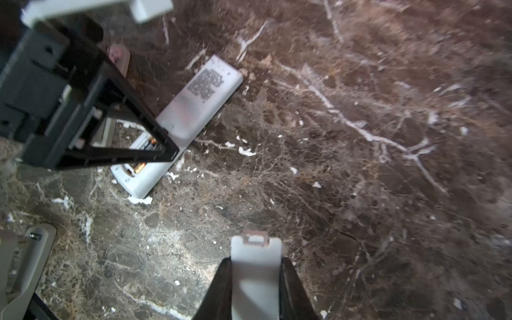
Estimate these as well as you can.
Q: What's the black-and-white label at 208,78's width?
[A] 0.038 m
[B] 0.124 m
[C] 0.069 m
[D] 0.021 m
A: [A]
